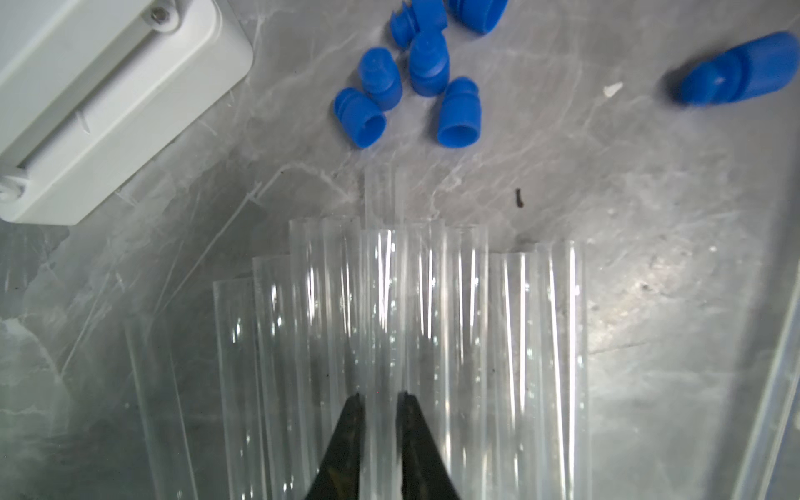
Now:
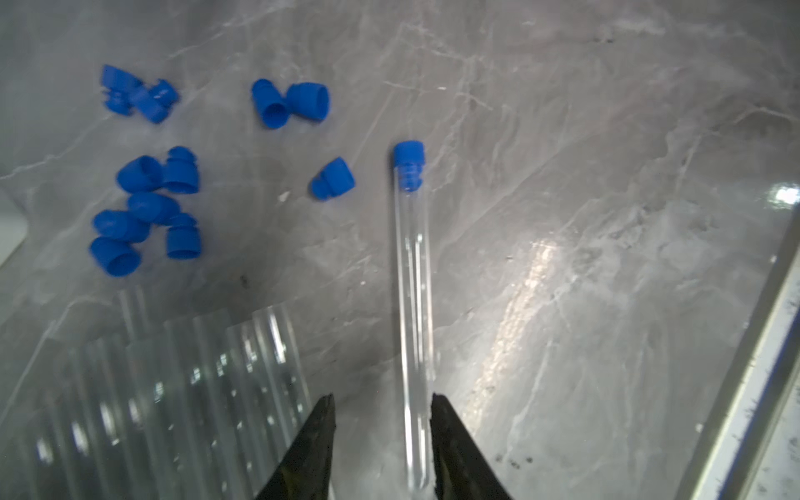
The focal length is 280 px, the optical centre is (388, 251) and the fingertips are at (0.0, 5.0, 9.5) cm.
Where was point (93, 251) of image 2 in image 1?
[336, 104]
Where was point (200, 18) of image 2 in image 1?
out of view
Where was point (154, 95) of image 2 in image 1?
out of view
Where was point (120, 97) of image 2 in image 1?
out of view
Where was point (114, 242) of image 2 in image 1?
[367, 98]
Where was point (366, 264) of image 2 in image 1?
[729, 223]
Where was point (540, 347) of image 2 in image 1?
out of view
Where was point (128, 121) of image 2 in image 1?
out of view
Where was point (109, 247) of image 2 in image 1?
[362, 103]
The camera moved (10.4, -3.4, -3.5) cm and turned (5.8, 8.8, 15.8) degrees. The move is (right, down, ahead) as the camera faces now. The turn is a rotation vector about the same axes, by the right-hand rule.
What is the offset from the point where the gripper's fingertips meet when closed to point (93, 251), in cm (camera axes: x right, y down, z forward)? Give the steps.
Match in image 1: (336, 104)
Lens distortion: small
Corrected for the turn = (336, 104) rotated by (-5.8, -8.8, -15.8) degrees = (258, 157)
Disparity in x = 258 - 93 = 165 px
Pixels from centre = 258 - 388 = -130 px
Depth = (focal length * move right - pixels from centre * move ahead) / disparity = (280 * 10.4 - (-130) * (-3.5)) / 165 = (2912 - 455) / 165 = 2457 / 165 = 14.9 cm
Right of the camera = (x - centre x) * depth / focal length = (93 - 388) * 14.9 / 280 = -15.7 cm
Down from the camera = (y - centre y) * depth / focal length = (251 - 251) * 14.9 / 280 = 0.0 cm
Offset = (right, down, depth) - fingertips = (-15.7, 0.0, 14.9) - (0.0, 5.0, 9.5) = (-15.7, -5.0, 5.4) cm
Between the fingers? no
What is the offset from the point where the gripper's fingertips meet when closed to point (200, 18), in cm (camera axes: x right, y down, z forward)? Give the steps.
Match in image 1: out of view, so can't triangulate
Depth by eye ≈ 16.1 cm
Right of the camera ≈ -10.8 cm
Down from the camera ≈ -12.6 cm
Offset = (right, down, depth) - fingertips = (-10.8, -12.6, 16.1) - (0.0, 5.0, 9.5) = (-10.8, -17.6, 6.6) cm
Between the fingers? no
